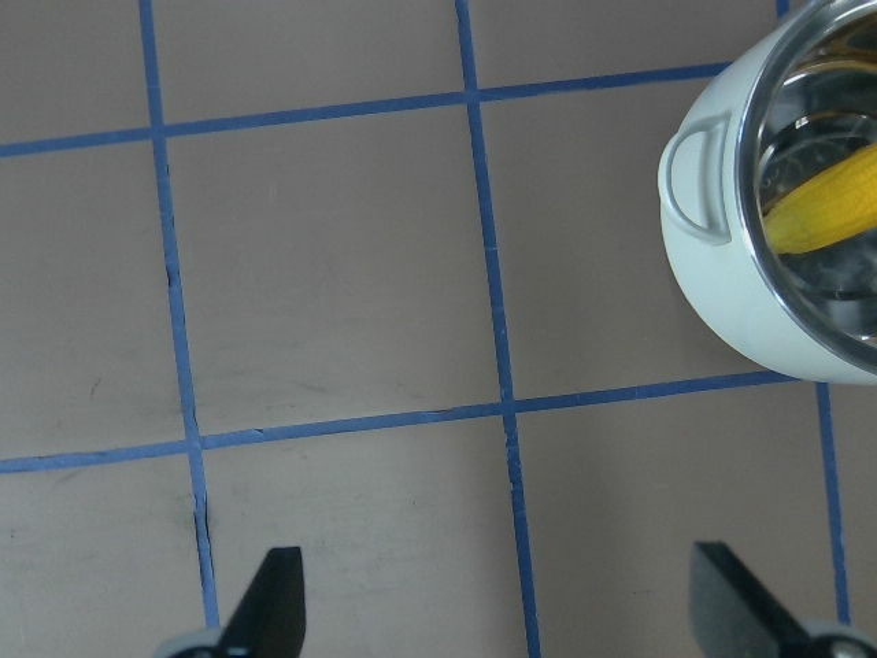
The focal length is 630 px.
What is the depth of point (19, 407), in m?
0.47
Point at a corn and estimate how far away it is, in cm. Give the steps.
Location: (826, 211)
Opposite edges: (812, 177), (848, 237)
Size in the image = √((848 − 812)² + (237 − 177)²) = 70 px
Actual size ≈ 4.4 cm
Depth = focal length × actual size / size in the image = 630 × 4.4 / 70 = 39.6 cm
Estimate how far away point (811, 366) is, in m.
0.39
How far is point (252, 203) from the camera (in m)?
0.48
